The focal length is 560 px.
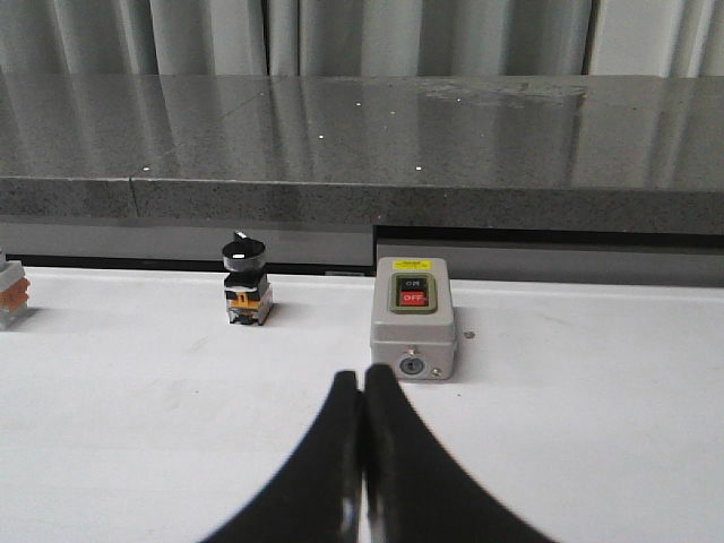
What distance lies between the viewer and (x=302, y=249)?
539mm

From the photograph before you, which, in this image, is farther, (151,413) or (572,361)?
(572,361)

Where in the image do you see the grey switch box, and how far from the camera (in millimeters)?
(415,316), 384 millimeters

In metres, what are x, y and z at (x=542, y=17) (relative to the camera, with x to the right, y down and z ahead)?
(0.339, -0.444, 1.036)

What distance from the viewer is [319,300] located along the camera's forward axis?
502 mm

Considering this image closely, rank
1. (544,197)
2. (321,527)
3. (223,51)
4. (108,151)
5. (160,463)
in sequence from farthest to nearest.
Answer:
(223,51) → (108,151) → (544,197) → (160,463) → (321,527)

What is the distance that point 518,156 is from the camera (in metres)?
0.56

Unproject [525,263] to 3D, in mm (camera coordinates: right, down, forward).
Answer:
(155, 4, 519)

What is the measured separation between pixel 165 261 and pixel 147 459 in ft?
0.85

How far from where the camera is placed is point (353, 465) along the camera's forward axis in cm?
7.8

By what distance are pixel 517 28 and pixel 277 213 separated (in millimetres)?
752

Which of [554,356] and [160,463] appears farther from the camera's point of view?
[554,356]

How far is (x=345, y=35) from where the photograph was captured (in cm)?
108.6

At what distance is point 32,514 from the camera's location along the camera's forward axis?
0.993 ft

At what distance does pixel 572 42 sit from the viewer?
1029 mm

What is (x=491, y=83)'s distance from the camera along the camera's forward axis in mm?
951

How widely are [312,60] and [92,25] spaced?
0.45 metres

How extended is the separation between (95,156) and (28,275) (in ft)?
0.45
